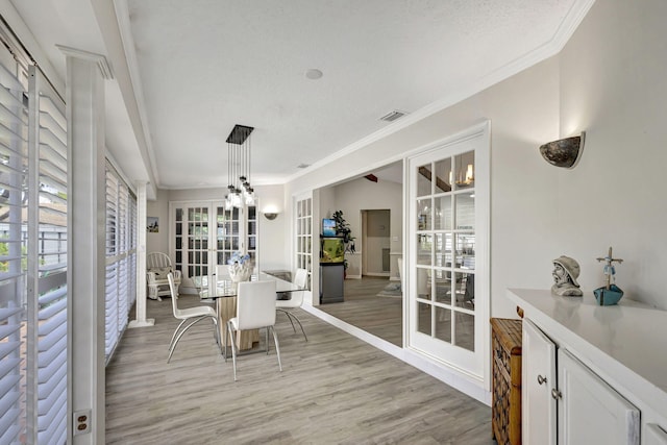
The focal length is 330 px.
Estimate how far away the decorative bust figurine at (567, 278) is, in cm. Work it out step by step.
Edge pixels: (567, 256), (567, 296)
True size ≈ 17.9 cm
Apparent size = 296 − 256 = 40 px
Distance from the camera = focal length × true size ÷ apparent size = 330 × 17.9 ÷ 40 = 147.7 cm
